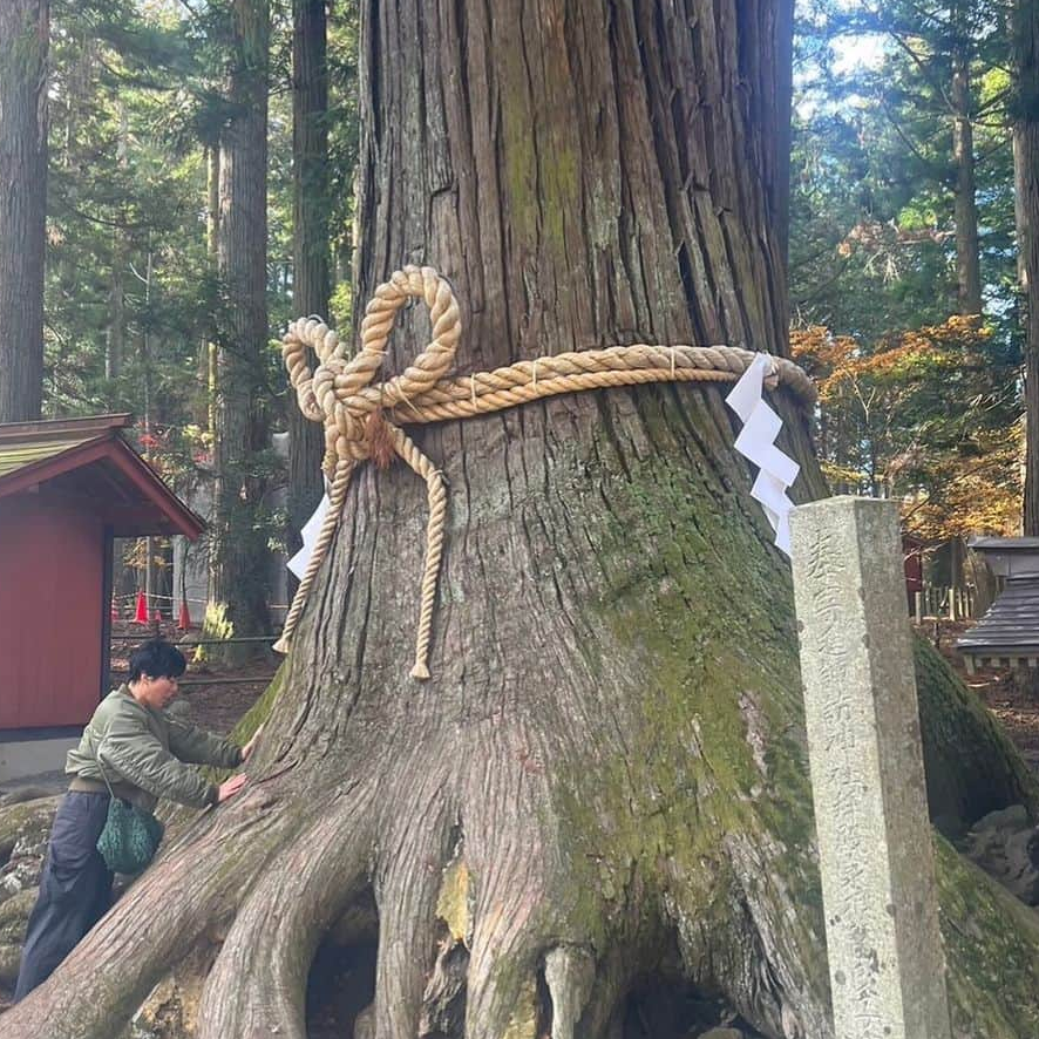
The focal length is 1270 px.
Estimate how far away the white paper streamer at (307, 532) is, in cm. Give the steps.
Endpoints: (327, 494), (293, 577)
Actual size ≈ 32.5 cm
Size in pixels = √((327 − 293)² + (577 − 494)²) = 90 px
Distance from the camera = focal length × actual size / size in pixels = 1270 × 32.5 / 90 = 458.6 cm
